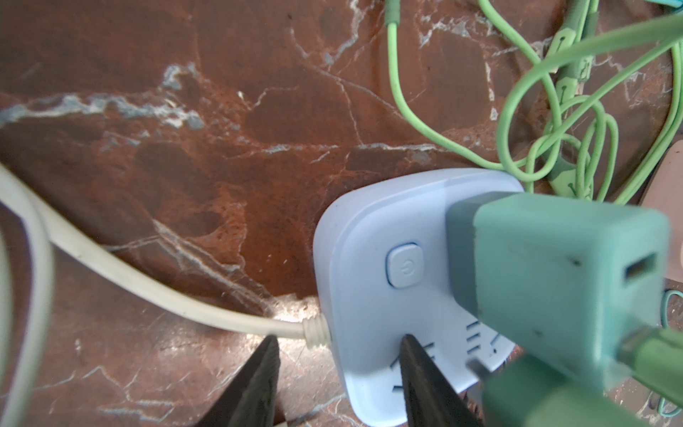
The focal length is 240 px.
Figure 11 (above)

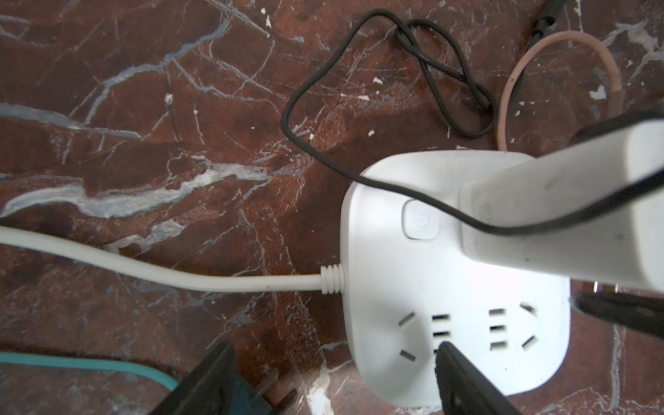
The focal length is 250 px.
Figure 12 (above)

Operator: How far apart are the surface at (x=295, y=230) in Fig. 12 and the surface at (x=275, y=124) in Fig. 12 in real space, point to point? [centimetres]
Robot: approx 5.0cm
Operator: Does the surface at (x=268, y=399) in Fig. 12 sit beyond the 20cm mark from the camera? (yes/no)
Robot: no
